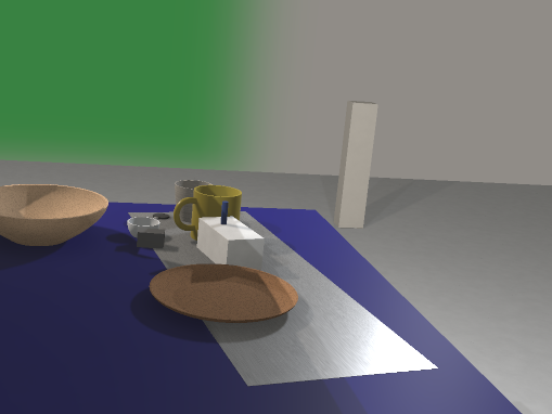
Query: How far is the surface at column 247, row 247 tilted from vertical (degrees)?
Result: 0
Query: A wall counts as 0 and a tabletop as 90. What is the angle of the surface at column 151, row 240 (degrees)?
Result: 0
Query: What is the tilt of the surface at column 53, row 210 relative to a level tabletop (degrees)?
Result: 40
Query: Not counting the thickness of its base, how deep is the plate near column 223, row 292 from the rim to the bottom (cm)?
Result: 1.4
